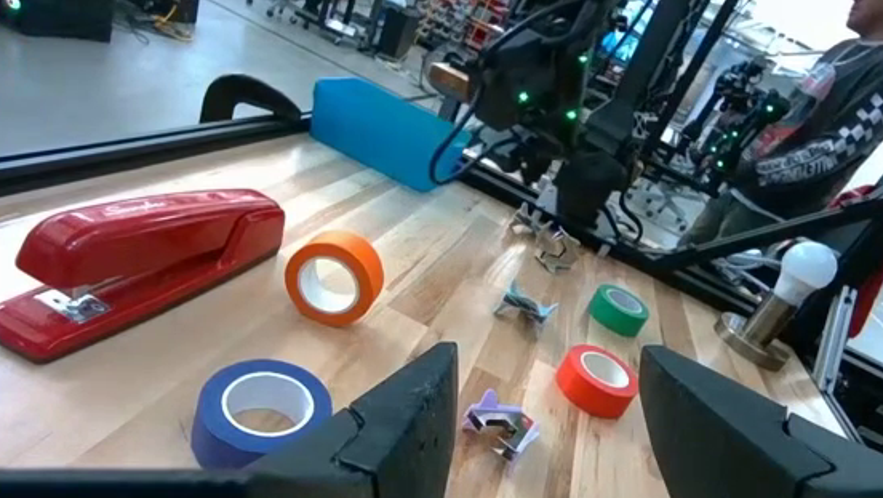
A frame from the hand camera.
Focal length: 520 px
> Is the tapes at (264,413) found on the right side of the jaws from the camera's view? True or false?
False
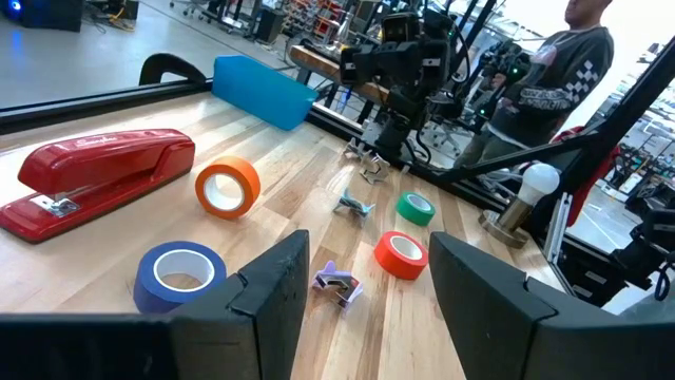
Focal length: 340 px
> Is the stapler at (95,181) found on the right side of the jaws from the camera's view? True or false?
False
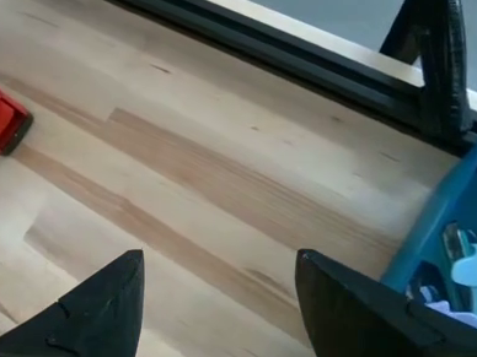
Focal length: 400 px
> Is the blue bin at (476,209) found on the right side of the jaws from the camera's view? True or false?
True
